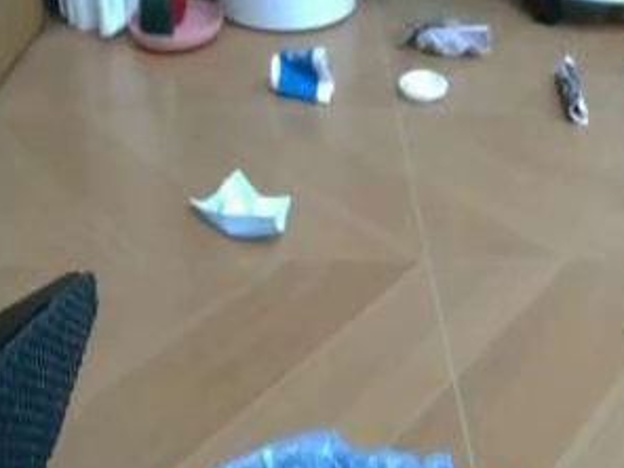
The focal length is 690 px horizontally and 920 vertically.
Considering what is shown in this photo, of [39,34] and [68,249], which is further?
[39,34]

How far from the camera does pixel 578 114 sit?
1268mm

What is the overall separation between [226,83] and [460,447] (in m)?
0.826

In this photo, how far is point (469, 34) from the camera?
4.810 ft

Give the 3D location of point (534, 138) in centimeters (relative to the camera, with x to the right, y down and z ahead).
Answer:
(39.3, -12.5, 121.2)

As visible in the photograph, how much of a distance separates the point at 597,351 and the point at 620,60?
80.4 centimetres

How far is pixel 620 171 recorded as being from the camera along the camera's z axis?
1.132m

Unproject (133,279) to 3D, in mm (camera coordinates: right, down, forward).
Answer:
(-240, 47, 924)

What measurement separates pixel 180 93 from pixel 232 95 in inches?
4.05

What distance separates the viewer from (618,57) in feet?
4.834

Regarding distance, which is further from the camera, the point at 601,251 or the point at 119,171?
the point at 119,171

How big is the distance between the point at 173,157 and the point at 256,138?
0.146 metres

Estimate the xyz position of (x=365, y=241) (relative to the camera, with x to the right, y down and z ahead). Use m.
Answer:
(0.078, 0.009, 0.984)

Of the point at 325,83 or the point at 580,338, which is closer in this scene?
the point at 580,338

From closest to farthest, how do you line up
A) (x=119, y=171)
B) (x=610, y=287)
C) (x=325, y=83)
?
(x=610, y=287)
(x=119, y=171)
(x=325, y=83)

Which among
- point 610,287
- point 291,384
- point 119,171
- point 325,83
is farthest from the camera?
point 325,83

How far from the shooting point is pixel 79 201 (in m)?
1.063

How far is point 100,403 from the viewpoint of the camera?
764mm

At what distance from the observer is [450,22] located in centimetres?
162.1

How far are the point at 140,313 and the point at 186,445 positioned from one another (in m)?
0.198

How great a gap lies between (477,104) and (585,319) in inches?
20.14

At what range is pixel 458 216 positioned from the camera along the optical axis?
1.033m

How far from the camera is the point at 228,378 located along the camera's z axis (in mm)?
789
